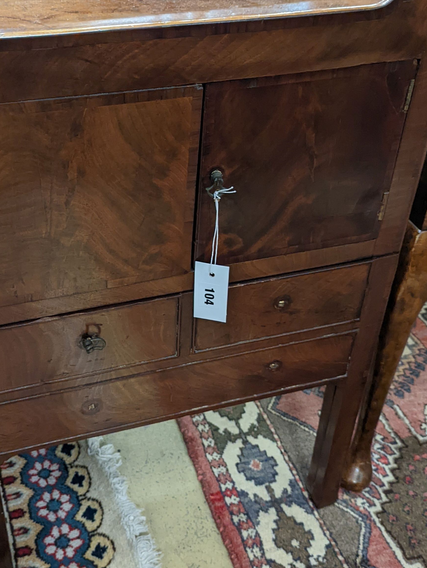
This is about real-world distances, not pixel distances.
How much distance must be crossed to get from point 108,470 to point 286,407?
428 millimetres

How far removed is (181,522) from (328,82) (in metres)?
0.85

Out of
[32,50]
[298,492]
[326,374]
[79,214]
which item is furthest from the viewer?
[298,492]

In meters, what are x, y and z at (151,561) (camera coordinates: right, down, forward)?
(-0.11, 0.48, 1.21)

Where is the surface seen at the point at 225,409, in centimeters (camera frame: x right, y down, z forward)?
(2, 28, 154)

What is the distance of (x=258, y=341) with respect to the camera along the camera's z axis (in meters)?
1.03

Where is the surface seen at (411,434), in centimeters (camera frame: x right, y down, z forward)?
(42, 32, 151)

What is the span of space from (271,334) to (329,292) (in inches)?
4.1

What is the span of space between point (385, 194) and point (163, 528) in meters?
0.73

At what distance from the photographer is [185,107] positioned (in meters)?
0.76

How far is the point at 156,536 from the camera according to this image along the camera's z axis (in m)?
1.25

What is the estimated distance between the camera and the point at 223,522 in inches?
50.9

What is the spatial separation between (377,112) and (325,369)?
0.44m

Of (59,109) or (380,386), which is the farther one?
(380,386)

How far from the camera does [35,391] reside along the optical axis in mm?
926

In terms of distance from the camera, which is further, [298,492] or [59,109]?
[298,492]

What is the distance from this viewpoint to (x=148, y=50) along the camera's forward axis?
703 mm

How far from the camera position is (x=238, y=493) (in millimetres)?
1348

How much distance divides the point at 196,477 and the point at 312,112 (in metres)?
0.82

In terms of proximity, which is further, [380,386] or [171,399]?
[380,386]

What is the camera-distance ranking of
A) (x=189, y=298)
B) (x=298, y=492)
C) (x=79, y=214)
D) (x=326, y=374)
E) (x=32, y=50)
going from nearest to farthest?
(x=32, y=50)
(x=79, y=214)
(x=189, y=298)
(x=326, y=374)
(x=298, y=492)

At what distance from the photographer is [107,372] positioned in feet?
3.13

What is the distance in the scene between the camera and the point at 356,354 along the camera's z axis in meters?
1.13
